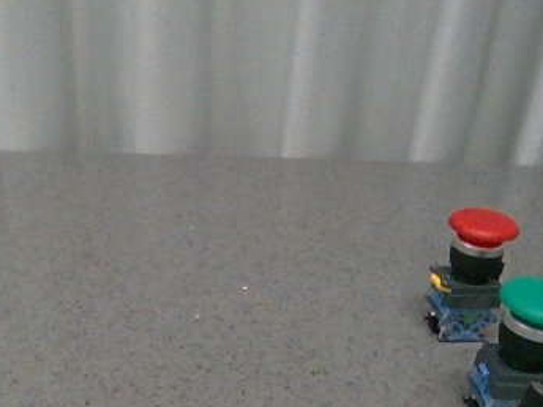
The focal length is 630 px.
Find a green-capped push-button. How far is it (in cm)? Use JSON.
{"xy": [542, 303], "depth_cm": 28.4}
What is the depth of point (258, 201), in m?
0.581
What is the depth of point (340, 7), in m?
0.618
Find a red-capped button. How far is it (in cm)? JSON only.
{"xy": [482, 226], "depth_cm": 35.6}
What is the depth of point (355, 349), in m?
0.378
